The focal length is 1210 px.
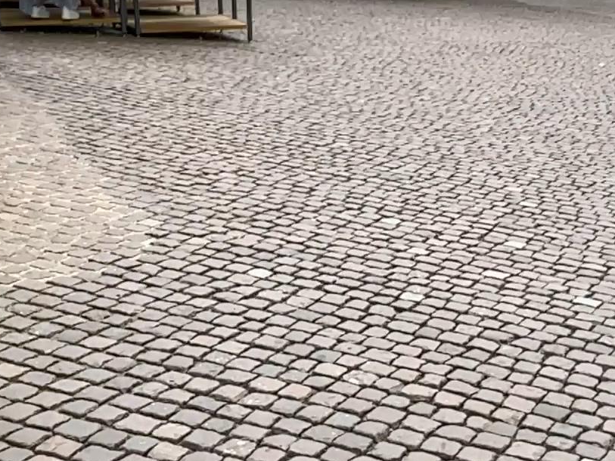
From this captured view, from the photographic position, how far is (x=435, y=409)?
373 cm

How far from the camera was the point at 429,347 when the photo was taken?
13.8 feet

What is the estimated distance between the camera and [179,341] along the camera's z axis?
4.21m

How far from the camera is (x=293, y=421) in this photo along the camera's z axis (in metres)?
3.61

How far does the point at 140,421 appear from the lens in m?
3.56

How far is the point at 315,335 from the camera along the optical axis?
4271 mm
